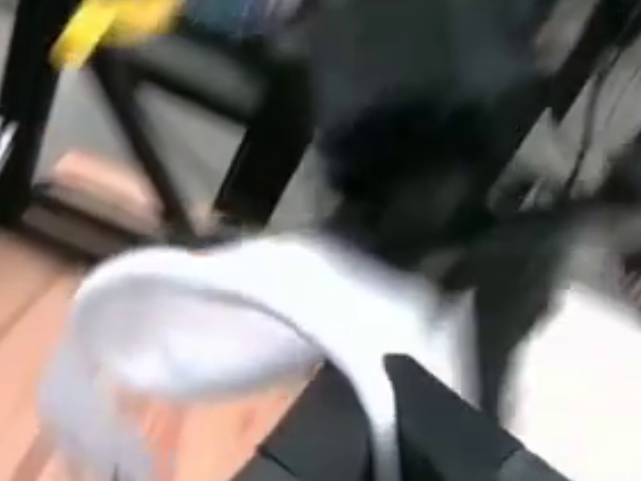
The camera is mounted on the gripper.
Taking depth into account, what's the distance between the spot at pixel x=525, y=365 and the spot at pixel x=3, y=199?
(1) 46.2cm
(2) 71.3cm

1

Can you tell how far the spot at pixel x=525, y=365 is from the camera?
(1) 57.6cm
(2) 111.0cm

1

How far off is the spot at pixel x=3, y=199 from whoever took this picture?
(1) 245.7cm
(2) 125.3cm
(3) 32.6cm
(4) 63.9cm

4

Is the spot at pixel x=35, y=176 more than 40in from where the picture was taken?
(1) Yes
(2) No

2

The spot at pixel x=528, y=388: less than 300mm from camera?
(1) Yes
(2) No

2

